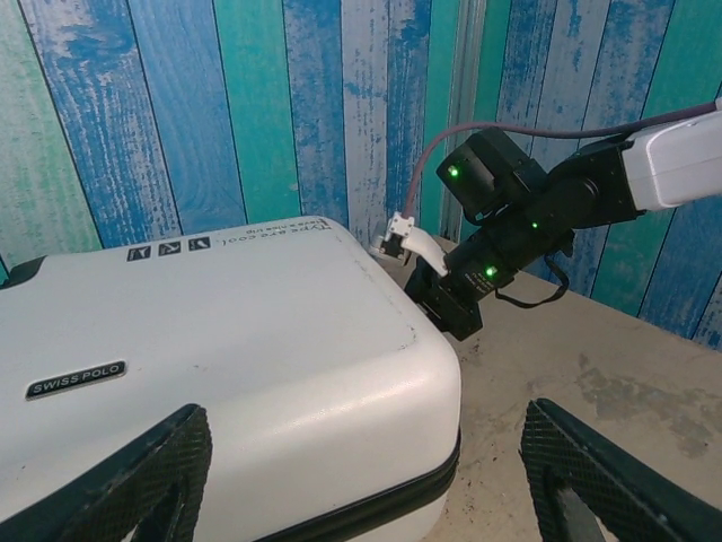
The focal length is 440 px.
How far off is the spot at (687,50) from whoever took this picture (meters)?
0.575 m

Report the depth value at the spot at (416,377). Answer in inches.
10.9 in

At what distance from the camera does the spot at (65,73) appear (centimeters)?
44.6 cm

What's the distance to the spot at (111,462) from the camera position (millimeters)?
68 mm

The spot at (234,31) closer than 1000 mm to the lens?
yes

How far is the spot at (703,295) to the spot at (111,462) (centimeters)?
80.7 cm

